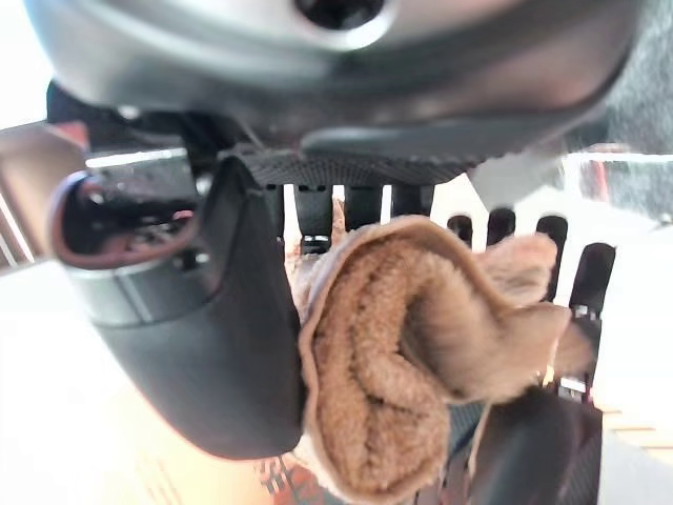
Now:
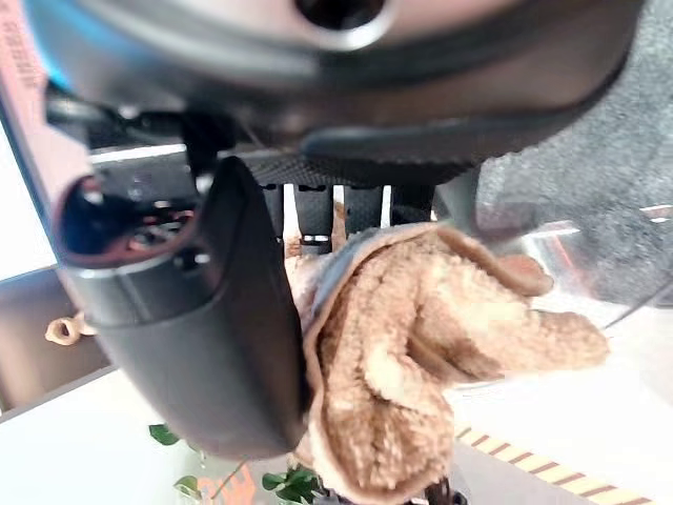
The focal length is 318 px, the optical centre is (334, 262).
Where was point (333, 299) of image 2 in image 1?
moved
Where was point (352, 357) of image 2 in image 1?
moved
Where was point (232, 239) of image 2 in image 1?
on the gripper
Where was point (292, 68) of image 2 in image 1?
moved
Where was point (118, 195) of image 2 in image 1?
on the gripper
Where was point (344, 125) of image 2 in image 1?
on the gripper
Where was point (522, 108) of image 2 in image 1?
on the gripper
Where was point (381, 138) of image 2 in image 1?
on the gripper
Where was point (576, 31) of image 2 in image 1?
on the gripper
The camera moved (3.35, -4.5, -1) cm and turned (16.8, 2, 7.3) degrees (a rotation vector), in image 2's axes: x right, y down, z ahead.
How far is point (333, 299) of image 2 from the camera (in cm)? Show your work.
Same point in image 1: it moved, so can't triangulate
Depth by eye ≈ 9.3 cm
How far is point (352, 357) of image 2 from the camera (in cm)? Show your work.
Same point in image 1: it moved, so can't triangulate
Depth by eye ≈ 8.9 cm
